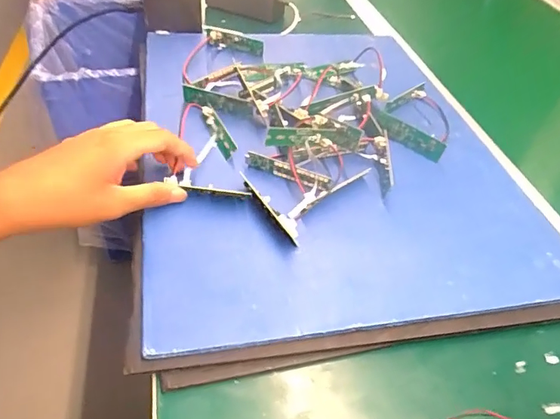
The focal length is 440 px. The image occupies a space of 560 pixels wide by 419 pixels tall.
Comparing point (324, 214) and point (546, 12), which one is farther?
point (546, 12)

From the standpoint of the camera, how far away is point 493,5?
1470 mm

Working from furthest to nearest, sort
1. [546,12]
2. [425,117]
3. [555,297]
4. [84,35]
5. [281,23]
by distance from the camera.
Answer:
[546,12], [84,35], [281,23], [425,117], [555,297]

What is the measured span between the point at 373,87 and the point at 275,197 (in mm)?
168

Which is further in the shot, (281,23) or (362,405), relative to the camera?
(281,23)

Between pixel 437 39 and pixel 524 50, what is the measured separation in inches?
12.34

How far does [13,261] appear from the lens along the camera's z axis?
1.159m

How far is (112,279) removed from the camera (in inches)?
48.53

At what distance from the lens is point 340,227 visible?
37.9 cm

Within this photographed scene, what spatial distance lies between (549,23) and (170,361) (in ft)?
5.691

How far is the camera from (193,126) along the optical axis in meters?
0.488

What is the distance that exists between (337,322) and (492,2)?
151.6cm

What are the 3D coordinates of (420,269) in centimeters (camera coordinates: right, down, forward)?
(11.2, 4.8, 35.3)

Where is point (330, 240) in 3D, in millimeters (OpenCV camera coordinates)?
(43, 26, 369)

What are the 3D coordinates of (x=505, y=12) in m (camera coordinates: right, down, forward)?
(0.761, -0.667, 1.492)

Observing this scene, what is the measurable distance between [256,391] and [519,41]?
171.4 cm

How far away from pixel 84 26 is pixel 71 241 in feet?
1.808

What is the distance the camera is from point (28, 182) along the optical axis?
302 mm

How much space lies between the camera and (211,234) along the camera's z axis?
0.363m

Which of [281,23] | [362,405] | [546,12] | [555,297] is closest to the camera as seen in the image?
[362,405]

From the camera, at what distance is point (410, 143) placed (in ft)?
1.535

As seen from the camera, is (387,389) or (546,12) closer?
(387,389)

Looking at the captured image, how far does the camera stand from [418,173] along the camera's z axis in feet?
1.431
